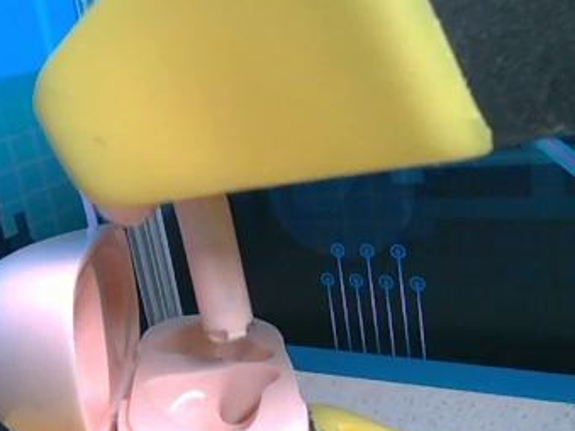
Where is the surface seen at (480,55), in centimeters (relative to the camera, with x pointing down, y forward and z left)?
(-1.3, 5.5, -1.5)

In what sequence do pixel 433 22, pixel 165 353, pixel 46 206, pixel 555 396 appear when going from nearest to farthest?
pixel 433 22
pixel 165 353
pixel 555 396
pixel 46 206

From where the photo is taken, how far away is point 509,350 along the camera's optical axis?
760mm

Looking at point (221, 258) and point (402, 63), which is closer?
point (402, 63)

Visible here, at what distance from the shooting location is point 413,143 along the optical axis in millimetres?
55

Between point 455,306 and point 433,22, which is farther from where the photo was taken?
point 455,306

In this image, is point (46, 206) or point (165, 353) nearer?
point (165, 353)

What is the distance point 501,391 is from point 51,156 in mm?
572

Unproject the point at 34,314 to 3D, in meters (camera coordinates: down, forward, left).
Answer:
(0.010, 0.061, 0.024)

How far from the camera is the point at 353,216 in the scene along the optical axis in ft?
2.576

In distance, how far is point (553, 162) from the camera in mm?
676

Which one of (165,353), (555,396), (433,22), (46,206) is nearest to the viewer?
(433,22)

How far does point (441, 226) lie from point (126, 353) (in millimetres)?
693

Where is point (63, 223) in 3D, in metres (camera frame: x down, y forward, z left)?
(0.010, 0.793, 0.277)

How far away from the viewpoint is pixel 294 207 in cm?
81.6

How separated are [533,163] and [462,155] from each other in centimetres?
67.1

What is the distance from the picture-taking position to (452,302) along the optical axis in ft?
2.529

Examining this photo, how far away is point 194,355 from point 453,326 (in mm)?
734

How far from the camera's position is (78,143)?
62mm

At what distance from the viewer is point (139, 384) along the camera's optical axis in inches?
2.80

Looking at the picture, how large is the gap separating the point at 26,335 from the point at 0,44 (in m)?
0.741

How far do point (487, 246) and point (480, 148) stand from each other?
2.310ft

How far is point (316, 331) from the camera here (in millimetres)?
863
